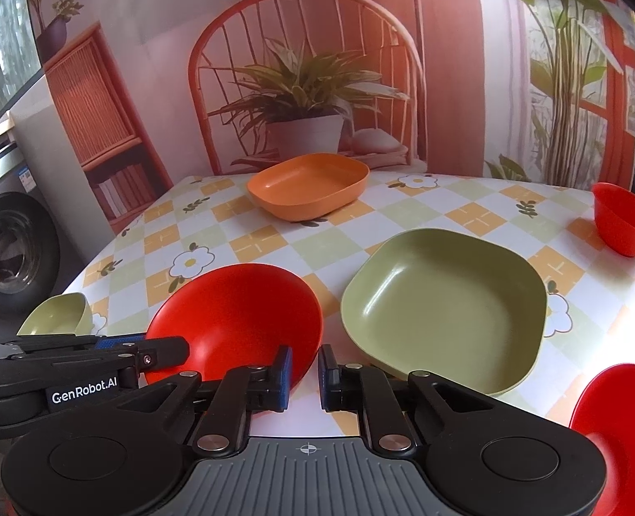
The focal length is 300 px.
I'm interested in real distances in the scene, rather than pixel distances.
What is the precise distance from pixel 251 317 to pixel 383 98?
454mm

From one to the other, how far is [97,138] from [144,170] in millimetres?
149

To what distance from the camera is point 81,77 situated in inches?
16.77

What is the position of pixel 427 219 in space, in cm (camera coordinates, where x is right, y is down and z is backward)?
(12.6, -4.5, -33.8)

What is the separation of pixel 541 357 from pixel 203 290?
0.834 feet

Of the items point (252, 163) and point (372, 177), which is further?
point (252, 163)

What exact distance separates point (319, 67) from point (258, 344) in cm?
46.5

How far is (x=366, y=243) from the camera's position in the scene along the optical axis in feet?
1.049

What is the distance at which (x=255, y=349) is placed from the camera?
0.198 m

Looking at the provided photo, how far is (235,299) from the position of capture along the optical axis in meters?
0.204

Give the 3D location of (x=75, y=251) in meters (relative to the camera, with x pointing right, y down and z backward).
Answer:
(-1.148, -0.052, -1.139)

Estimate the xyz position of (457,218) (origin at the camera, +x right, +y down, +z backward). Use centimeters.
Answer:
(16.3, -4.7, -33.2)

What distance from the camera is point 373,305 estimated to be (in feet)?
0.784

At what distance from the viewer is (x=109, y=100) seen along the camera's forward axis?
482 millimetres

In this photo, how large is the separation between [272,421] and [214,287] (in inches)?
3.91

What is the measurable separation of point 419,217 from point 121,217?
2.292 feet

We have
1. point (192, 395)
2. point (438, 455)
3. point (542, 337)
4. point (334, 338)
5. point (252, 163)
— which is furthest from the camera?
point (252, 163)

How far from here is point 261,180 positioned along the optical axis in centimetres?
43.3

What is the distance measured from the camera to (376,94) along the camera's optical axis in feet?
1.565

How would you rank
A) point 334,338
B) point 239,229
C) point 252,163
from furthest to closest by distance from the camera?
point 252,163, point 239,229, point 334,338

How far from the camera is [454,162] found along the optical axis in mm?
534

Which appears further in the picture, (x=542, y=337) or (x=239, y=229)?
(x=239, y=229)
